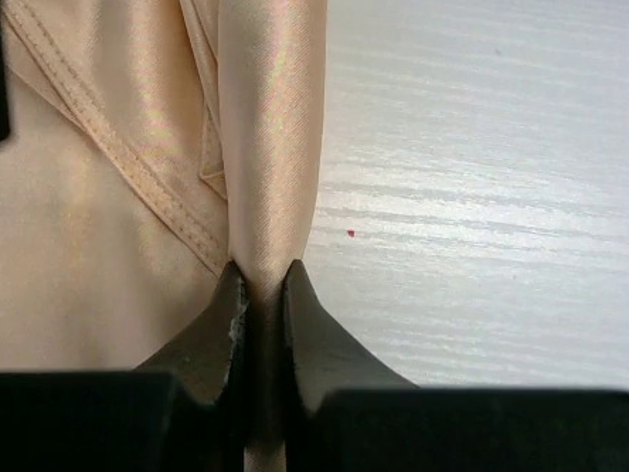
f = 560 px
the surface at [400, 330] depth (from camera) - 0.161 m.
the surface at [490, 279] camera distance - 0.164 m.
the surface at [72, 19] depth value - 0.162 m.
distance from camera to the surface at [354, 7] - 0.169 m.
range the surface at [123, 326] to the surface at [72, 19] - 0.095 m.
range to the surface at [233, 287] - 0.126 m.
